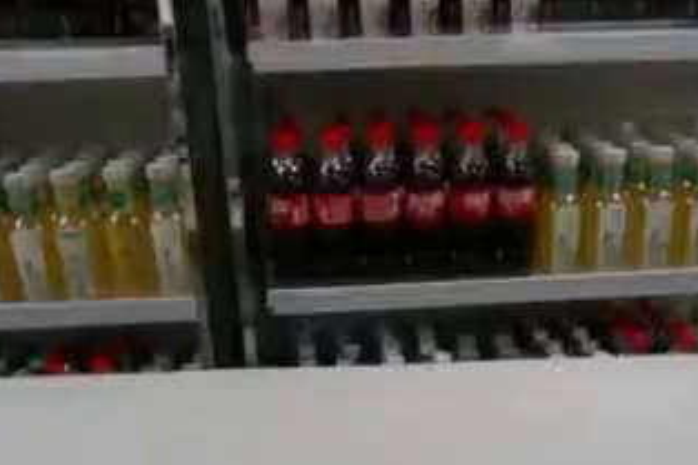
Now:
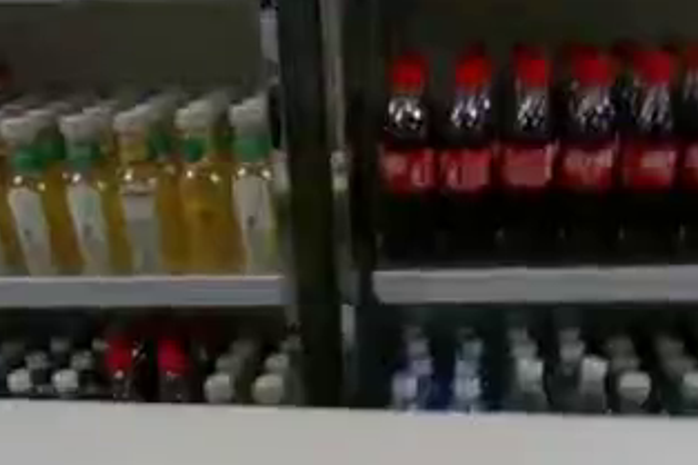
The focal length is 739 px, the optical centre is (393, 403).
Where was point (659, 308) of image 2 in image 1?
[491, 310]
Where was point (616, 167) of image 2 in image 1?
[446, 206]
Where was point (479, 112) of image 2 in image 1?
[342, 166]
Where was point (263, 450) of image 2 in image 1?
[202, 393]
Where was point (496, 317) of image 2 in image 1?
[367, 323]
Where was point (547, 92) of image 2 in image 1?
[393, 150]
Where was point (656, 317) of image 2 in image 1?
[490, 318]
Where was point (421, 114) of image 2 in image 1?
[297, 168]
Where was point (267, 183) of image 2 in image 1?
[179, 224]
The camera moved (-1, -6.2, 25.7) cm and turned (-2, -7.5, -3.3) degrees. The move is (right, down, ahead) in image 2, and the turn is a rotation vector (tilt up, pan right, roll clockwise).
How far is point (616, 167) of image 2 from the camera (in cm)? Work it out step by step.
In image 1: (446, 206)
Lens distortion: small
With the camera's turn undone = (446, 206) rotated by (2, 7.5, 3.3) degrees = (558, 180)
Shift in x = 558 - 616 = -58 px
Pixels from centre = 558 - 393 = 165 px
Depth = (focal length * move right - pixels from centre * move ahead) / shift = (739 * (-1) - 165 * 25.7) / (-58) = (-739 - 4240.5) / (-58) = -4979.5 / (-58) = 85.9 cm
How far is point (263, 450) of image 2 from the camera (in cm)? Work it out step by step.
In image 1: (202, 393)
Lens distortion: small
With the camera's turn undone = (202, 393) rotated by (2, 7.5, 3.3) degrees = (304, 360)
Shift in y = 360 - 450 = -90 px
Pixels from centre = 360 - 403 = -43 px
Depth = (focal length * move down - pixels from centre * move ahead) / shift = (739 * (-6.2) - (-43) * 25.7) / (-90) = (-4581.8 - (-1105.1)) / (-90) = -3476.7 / (-90) = 38.6 cm
